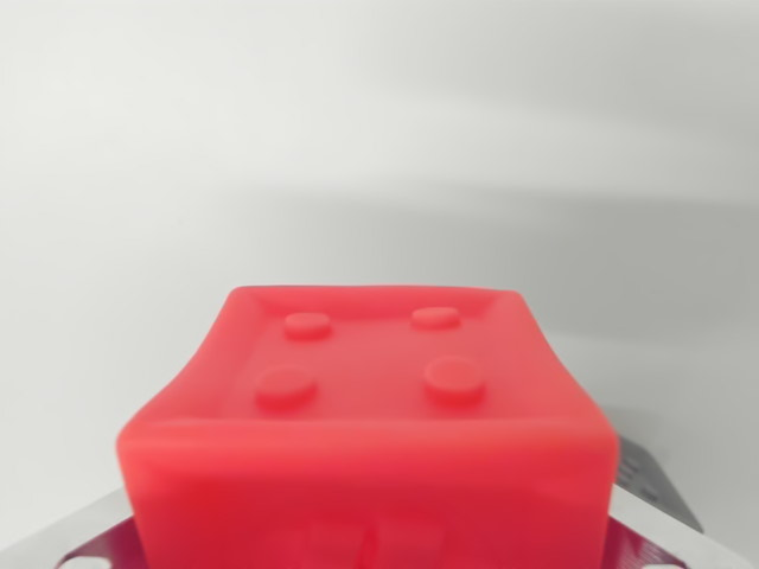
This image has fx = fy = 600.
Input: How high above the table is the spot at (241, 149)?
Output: ~0 mm
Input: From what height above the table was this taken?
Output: ~239 mm
